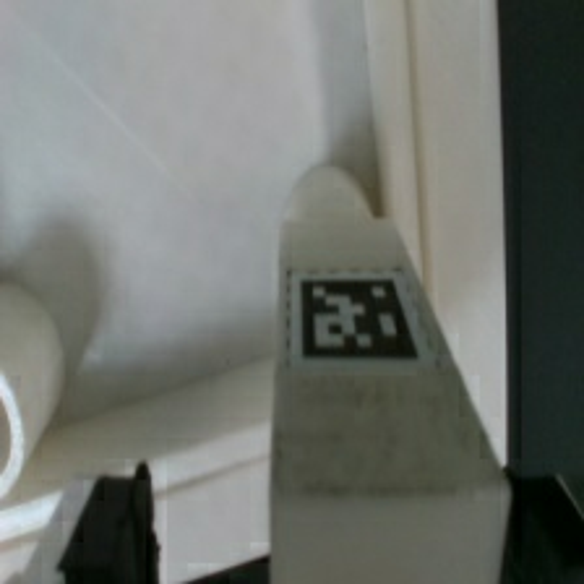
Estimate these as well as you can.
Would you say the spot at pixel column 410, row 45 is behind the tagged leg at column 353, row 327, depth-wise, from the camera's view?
yes
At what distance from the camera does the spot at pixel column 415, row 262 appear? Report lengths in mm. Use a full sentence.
The distance between the lens and the spot at pixel column 415, row 262 is 116mm.
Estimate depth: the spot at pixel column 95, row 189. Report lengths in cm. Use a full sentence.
The distance from the camera to the spot at pixel column 95, row 189 is 13.5cm.
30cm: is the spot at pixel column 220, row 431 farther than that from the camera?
no
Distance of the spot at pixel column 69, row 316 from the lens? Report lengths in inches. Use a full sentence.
Seen from the camera, the spot at pixel column 69, row 316 lies at a depth of 5.7in.
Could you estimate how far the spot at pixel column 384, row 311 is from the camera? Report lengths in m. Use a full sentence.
Along the camera's viewing axis, the spot at pixel column 384, row 311 is 0.082m out.
